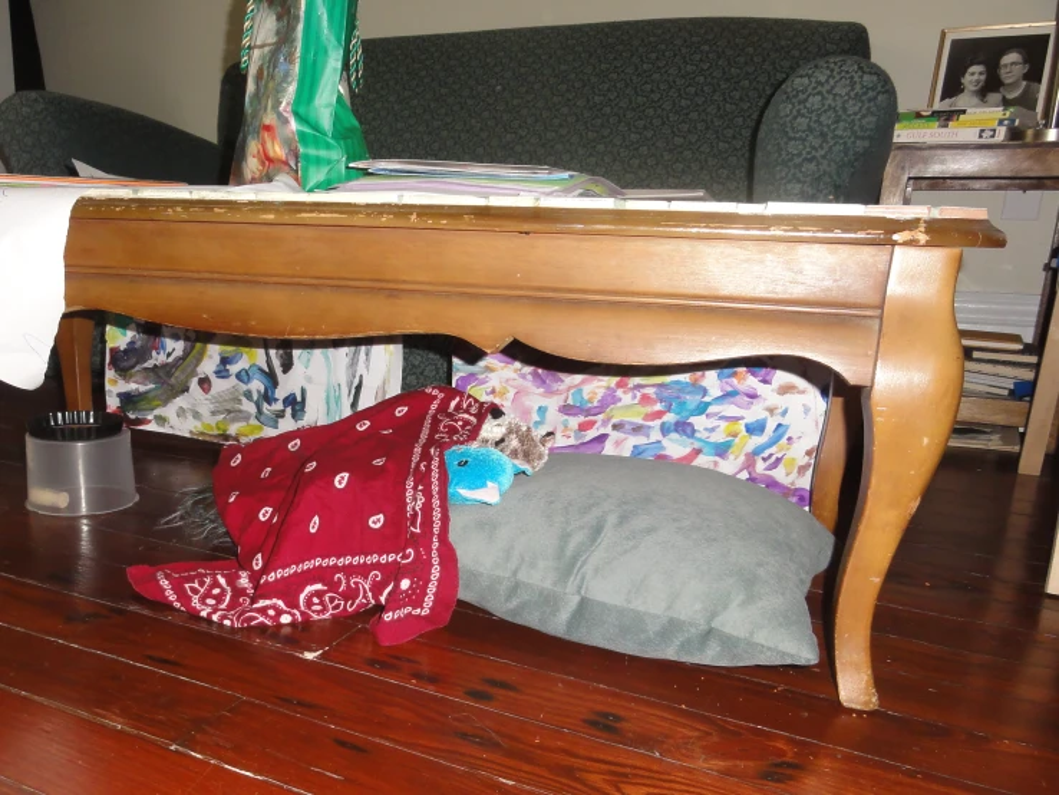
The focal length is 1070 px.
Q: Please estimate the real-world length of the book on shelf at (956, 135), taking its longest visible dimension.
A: approx. 0.20 m
